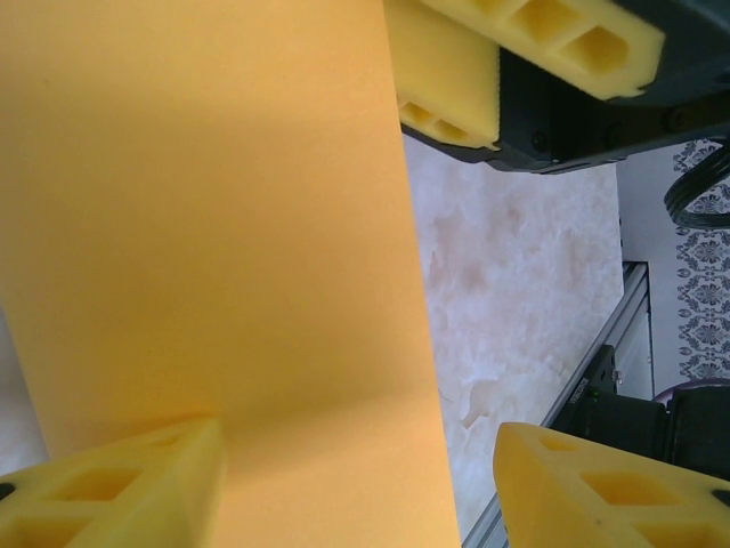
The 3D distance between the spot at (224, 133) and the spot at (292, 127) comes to 1.3 cm.
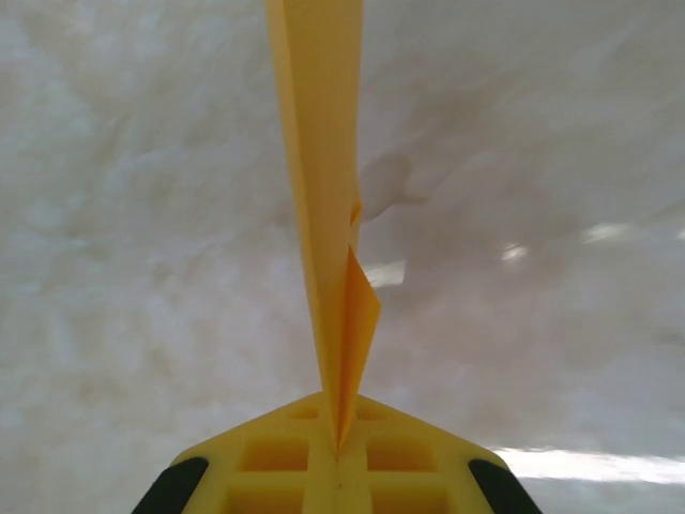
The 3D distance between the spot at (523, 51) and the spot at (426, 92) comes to 4.0 cm.
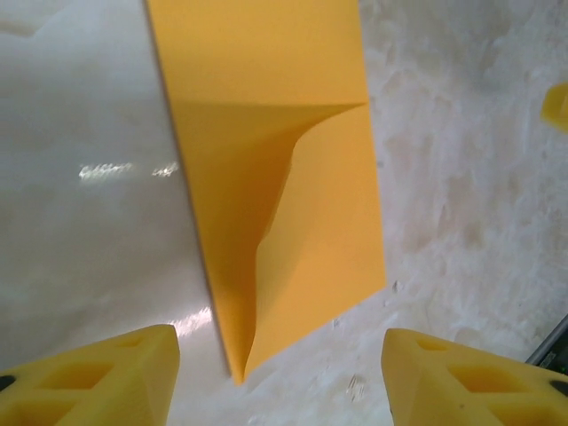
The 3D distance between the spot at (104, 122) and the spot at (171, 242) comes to 4.2 cm.
